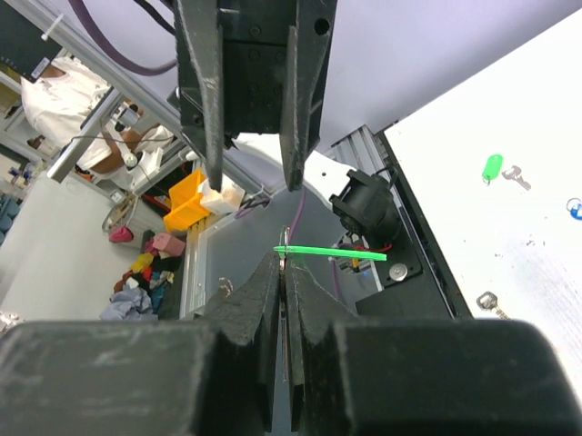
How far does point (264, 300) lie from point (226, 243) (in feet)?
2.736

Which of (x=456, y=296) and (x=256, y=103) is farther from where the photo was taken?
(x=456, y=296)

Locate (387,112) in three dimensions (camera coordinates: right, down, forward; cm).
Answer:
(21.8, -23.1, 78.9)

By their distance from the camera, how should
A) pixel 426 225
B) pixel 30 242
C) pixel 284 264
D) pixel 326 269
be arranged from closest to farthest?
pixel 284 264 → pixel 426 225 → pixel 326 269 → pixel 30 242

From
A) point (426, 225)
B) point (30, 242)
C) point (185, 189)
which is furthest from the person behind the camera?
point (30, 242)

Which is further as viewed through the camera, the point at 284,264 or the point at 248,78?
the point at 248,78

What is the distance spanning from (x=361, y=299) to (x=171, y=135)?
1.092 metres

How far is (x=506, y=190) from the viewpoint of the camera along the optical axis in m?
0.537

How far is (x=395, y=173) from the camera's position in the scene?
672 mm

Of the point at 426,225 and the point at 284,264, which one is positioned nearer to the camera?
the point at 284,264

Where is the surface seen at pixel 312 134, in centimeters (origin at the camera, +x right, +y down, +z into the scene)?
(1.4, -4.8, 21.0)

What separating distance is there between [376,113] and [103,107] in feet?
2.053

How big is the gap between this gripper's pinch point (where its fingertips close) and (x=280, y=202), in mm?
716

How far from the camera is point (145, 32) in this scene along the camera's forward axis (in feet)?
2.015

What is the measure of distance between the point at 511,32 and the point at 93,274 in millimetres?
2511

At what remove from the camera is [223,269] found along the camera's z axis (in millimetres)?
871

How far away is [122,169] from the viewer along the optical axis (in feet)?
4.686

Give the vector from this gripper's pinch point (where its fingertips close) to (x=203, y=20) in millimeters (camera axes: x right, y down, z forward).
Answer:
(-36, -107, 10)

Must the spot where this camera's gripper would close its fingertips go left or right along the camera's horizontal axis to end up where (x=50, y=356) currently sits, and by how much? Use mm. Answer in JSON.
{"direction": "left", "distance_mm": 18}

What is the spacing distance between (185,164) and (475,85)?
1.008 m

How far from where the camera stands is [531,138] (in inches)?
21.75

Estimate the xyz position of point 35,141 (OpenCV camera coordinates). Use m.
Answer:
(-1.783, -0.533, 2.493)

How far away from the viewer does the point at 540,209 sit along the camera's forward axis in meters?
0.493

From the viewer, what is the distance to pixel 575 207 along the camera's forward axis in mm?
467

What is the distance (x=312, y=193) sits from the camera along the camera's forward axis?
2.647 ft

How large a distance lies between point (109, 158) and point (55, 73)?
34.4 cm

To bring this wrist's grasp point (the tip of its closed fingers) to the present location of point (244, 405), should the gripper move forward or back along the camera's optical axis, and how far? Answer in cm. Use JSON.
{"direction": "back", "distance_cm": 9.0}
